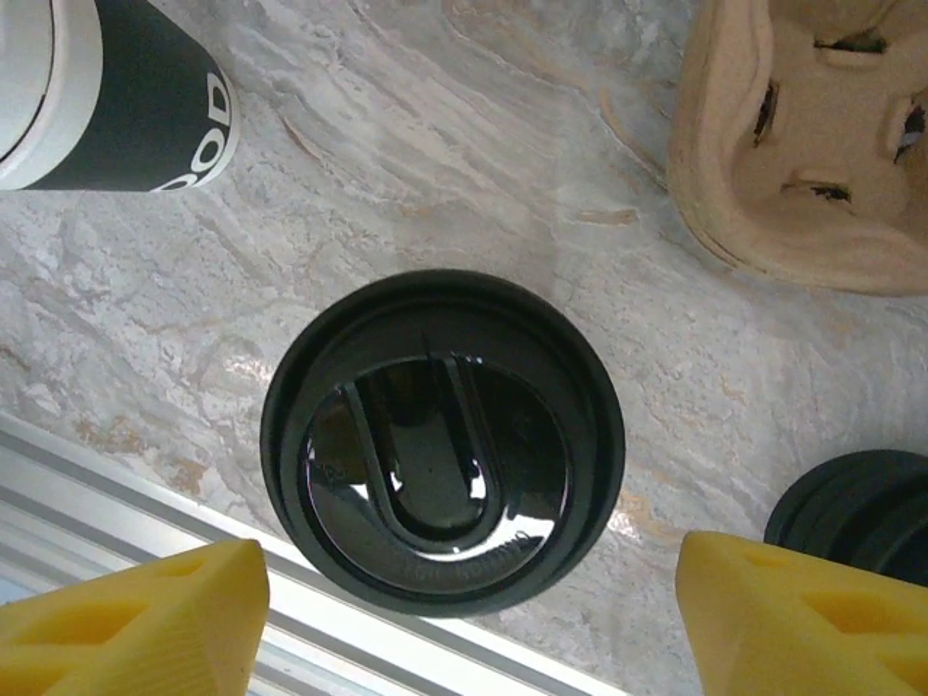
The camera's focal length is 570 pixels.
Suppose the dark cup and the coffee swapped spots. In the image, which side of the coffee would the dark cup then be on: right or left?
right
After a horizontal mirror of the image, is the dark cup found to the left or right of the coffee?
right
